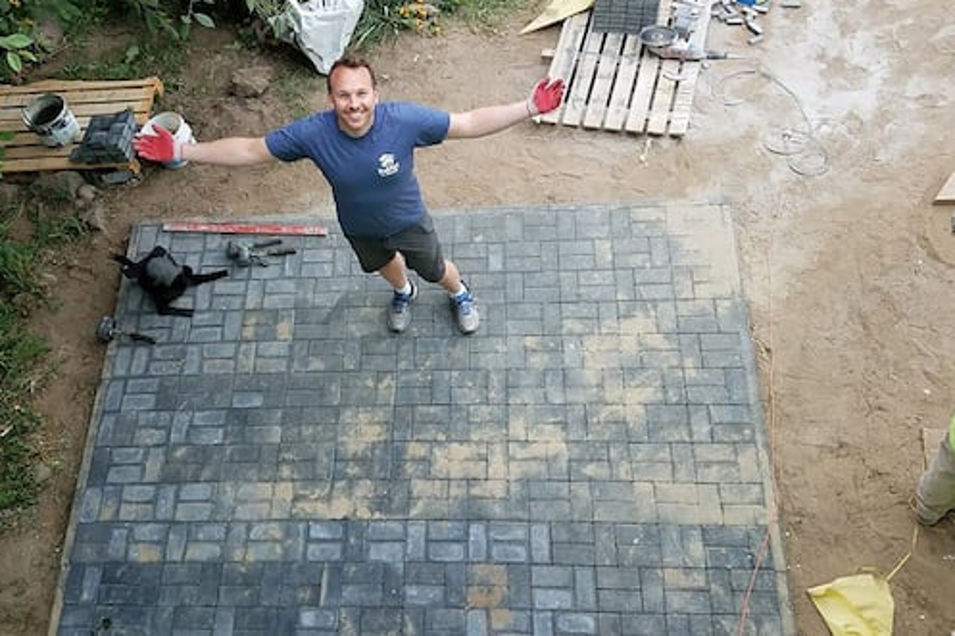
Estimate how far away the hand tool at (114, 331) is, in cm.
534.4
